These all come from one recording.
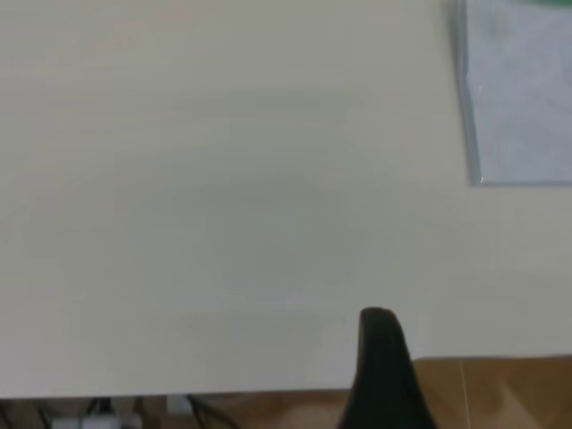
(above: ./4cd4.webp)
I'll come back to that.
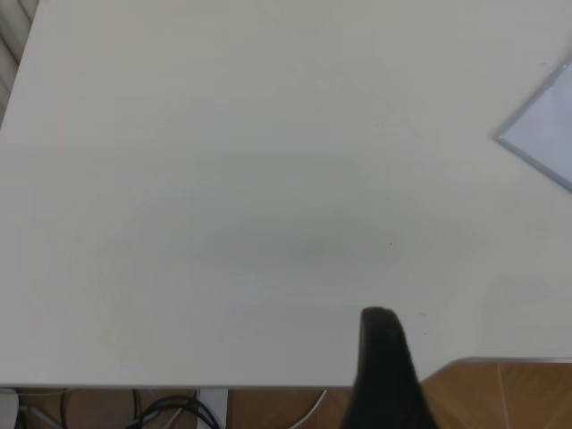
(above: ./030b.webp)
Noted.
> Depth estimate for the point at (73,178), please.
around 0.534 m
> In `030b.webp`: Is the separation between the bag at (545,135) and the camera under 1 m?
yes
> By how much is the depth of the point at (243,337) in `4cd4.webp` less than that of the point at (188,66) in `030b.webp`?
0.111 m
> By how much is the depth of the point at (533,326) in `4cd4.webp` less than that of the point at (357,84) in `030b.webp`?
0.083 m
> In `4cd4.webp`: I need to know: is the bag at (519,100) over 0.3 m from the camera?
yes
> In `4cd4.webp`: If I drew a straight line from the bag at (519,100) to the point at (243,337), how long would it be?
around 0.371 m
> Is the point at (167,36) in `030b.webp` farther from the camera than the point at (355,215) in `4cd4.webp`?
yes
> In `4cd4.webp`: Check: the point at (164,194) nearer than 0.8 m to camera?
yes
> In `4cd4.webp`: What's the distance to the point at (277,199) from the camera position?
around 0.526 m
